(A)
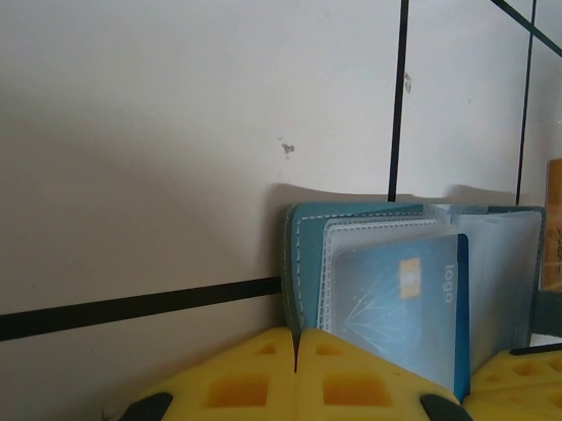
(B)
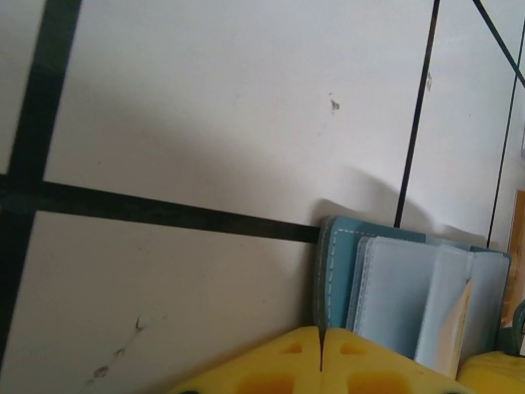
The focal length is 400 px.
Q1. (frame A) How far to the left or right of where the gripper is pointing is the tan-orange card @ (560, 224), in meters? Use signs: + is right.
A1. 0.153

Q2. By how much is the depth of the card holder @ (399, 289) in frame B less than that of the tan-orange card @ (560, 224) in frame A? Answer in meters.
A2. 0.116

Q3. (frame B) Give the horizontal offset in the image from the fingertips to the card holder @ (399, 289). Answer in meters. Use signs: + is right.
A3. 0.022

